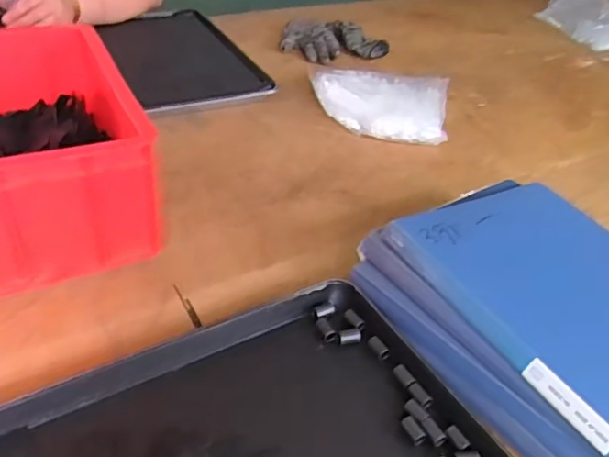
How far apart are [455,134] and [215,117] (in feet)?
1.208

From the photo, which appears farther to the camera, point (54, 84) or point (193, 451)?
point (54, 84)

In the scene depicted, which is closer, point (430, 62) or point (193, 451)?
point (193, 451)

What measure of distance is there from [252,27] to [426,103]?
0.424m

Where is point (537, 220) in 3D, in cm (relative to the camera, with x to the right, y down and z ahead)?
(24.6, -0.8, 59.0)

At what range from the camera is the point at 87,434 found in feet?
1.476

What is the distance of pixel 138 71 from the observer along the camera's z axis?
3.091 ft

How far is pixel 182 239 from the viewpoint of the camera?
2.096 feet

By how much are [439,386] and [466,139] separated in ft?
1.585

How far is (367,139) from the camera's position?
0.839 meters

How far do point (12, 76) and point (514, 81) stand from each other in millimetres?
813

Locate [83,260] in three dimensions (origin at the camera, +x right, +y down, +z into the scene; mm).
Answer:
(-215, 31, 565)

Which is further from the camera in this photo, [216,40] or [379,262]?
[216,40]

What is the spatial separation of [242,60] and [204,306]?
21.59 inches

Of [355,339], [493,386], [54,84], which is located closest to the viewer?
[493,386]

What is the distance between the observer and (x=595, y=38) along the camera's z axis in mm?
1239

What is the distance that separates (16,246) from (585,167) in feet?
2.396

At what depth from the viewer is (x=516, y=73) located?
41.48 inches

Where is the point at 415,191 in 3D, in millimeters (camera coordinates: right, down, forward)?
(143, -48, 732)

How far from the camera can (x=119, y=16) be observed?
3.415 ft

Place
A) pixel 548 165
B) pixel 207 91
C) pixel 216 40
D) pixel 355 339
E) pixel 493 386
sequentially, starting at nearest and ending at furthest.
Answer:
pixel 493 386 → pixel 355 339 → pixel 548 165 → pixel 207 91 → pixel 216 40

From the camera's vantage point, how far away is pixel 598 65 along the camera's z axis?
1124 millimetres

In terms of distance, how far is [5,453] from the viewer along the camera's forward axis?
434 millimetres
